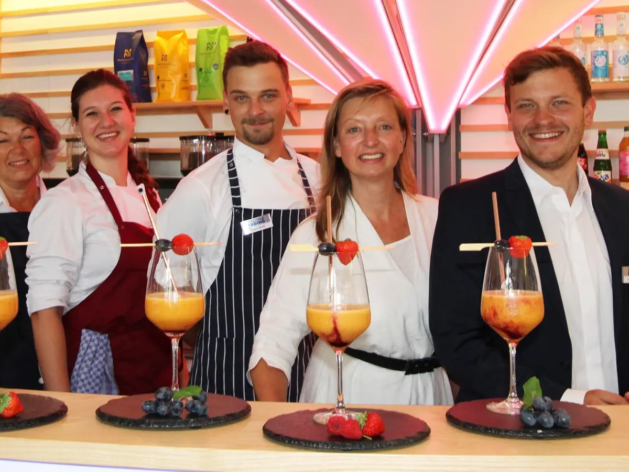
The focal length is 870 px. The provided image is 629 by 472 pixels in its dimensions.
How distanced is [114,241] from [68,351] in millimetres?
396

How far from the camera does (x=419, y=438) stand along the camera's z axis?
5.05ft

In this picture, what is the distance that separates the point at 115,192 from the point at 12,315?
1216 mm

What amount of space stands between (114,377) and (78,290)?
32cm

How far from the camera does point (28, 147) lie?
3236mm

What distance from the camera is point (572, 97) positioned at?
2.29 m

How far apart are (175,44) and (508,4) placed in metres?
4.15

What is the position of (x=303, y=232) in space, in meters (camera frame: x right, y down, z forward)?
(-0.03, -0.01, 2.47)

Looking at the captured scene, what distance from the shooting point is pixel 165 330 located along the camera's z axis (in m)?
1.87

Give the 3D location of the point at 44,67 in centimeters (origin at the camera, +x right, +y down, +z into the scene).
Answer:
(-194, -121, 618)

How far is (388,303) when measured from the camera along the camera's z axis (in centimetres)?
237

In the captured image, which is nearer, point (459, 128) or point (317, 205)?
point (317, 205)

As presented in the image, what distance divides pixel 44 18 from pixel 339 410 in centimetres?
523

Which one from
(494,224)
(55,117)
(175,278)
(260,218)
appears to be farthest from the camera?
(55,117)

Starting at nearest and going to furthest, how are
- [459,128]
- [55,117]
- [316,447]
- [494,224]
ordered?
[316,447], [494,224], [459,128], [55,117]

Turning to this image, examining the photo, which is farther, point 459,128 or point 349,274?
point 459,128

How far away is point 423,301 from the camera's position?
2.42 metres

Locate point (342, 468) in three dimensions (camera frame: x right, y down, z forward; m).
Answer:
(0.05, 0.39, 1.47)

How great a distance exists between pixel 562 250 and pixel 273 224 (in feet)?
3.19

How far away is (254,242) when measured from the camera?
283cm

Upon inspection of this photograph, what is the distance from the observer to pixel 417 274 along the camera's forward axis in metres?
2.46

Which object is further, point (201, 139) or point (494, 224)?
point (201, 139)

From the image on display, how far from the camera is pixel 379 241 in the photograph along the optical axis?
2.47 meters
